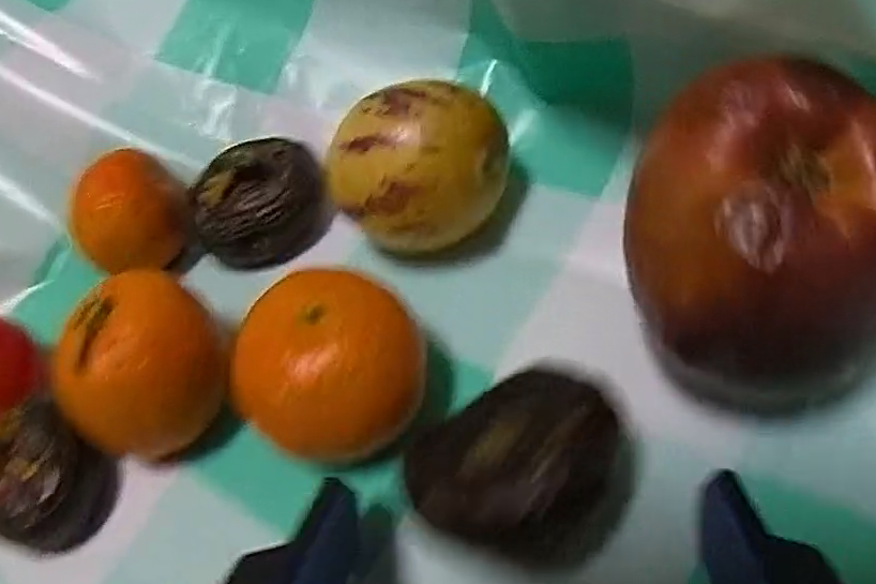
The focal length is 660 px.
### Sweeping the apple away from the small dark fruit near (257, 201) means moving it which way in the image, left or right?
Right

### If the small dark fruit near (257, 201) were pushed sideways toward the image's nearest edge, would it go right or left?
Left

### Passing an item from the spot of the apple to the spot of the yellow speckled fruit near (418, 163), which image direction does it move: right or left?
Left

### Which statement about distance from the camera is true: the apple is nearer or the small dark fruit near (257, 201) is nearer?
The apple is nearer

